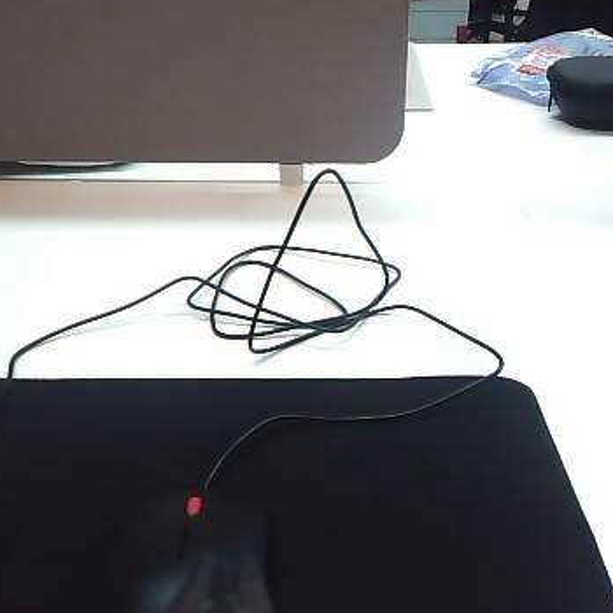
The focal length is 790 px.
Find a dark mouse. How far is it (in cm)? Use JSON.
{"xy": [181, 528], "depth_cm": 29.8}
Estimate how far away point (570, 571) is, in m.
0.308
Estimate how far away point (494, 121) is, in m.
0.920
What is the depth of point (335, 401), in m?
0.412
